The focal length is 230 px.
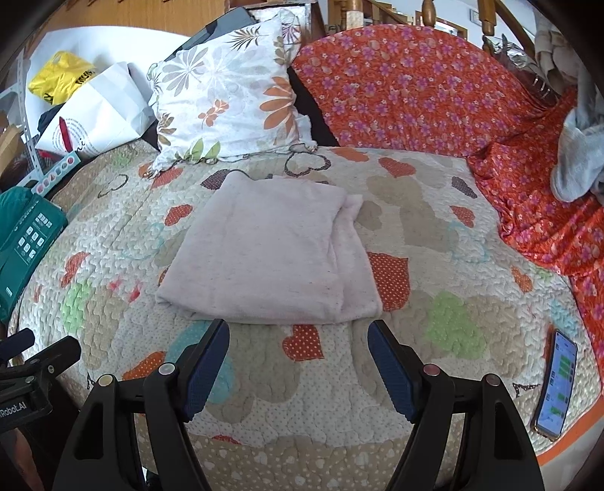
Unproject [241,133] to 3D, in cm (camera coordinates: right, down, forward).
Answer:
(-13.5, -29.6, 47.8)

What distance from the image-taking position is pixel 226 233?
272 millimetres

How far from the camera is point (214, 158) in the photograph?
0.508 m

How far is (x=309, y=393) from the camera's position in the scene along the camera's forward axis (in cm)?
18.7

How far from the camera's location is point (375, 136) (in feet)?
1.804

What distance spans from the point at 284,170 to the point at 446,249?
345 mm

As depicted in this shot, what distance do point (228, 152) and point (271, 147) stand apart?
0.105 m

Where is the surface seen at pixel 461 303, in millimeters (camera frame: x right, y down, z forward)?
(213, 57, 247)

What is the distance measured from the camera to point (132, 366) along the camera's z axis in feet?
0.655

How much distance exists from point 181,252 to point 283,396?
0.195m

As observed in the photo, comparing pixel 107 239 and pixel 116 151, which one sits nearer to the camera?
pixel 107 239

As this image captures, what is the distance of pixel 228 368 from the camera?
20.5 cm

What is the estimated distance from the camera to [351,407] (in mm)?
177

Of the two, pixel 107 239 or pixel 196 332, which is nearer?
pixel 196 332

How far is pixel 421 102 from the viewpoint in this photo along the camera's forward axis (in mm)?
442

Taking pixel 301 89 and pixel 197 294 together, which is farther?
pixel 301 89

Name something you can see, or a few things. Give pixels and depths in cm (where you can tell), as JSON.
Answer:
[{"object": "heart-patterned quilt", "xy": [415, 234], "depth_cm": 33.4}, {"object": "grey garment", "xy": [578, 166]}, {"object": "floral pillow", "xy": [230, 91], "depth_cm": 42.6}, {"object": "phone", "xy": [559, 382]}, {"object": "orange flowered sheet", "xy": [415, 83], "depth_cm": 40.8}, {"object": "pale pink cloth", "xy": [272, 253], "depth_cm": 25.6}]

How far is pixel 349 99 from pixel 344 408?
0.634m
